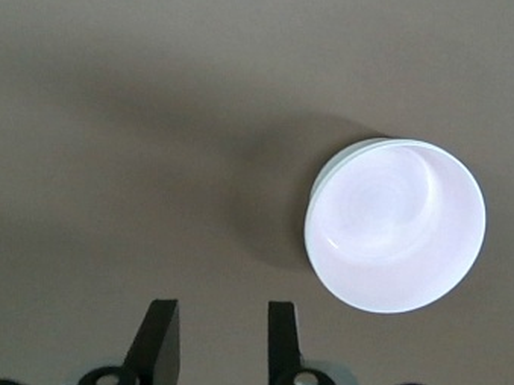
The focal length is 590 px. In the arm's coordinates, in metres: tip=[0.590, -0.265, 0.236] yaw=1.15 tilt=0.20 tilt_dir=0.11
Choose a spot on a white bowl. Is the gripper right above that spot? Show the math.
White bowl: pixel (394, 219)
Where the gripper would land: (206, 112)
Offset right in the image ≈ 0.130 m
Offset up in the image ≈ -0.081 m
Image right, in the arm's axes = (cos(yaw), sin(yaw)) = (cos(1.15), sin(1.15)) = (0.408, 0.913)
Image up, in the arm's axes = (-sin(yaw), cos(yaw)) = (-0.913, 0.408)
Move = offset right · image right + offset up · image up = 0.130 · (0.408, 0.913) + (-0.081) · (-0.913, 0.408) = (0.127, 0.086) m
New position = tip + move = (0.590, -0.265) + (0.127, 0.086) = (0.717, -0.179) m
Length of the move = √(0.127² + 0.086²) = 0.153 m
Lined up (within 0.02 m)? 0.153 ≥ 0.02, so no
